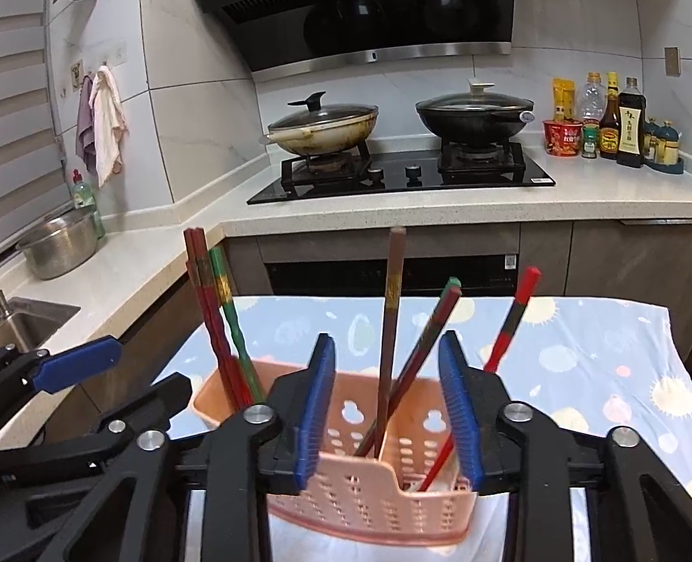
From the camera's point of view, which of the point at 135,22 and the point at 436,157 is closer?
the point at 135,22

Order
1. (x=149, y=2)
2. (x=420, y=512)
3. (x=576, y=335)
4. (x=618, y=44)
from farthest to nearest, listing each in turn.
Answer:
(x=618, y=44) → (x=149, y=2) → (x=576, y=335) → (x=420, y=512)

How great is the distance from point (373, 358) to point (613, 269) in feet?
2.061

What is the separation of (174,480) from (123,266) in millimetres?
771

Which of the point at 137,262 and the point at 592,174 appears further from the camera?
the point at 592,174

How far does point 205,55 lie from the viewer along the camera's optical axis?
89.2cm

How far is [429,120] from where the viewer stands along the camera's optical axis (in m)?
0.863

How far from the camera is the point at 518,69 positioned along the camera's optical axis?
967mm

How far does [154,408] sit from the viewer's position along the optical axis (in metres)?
0.126

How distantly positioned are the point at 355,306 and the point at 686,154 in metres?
1.074

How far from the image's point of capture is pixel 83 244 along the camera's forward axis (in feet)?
2.495

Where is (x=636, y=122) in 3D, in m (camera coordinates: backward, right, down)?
(-0.703, 0.797, -0.430)

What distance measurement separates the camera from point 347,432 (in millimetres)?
266

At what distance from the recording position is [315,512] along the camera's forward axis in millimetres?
240

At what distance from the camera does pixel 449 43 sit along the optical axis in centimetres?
93.6

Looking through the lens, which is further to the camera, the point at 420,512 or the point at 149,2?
the point at 149,2

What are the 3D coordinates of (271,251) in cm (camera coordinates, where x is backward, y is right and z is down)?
(-85.2, -17.6, -6.8)

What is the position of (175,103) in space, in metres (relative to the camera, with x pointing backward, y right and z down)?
(-0.810, -0.464, -0.453)

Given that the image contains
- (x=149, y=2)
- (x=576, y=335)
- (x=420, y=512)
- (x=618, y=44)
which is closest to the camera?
(x=420, y=512)

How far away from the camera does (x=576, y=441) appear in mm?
69

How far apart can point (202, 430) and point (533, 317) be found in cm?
43.5

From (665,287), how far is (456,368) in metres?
0.943

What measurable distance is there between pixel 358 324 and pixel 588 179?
26.70 inches
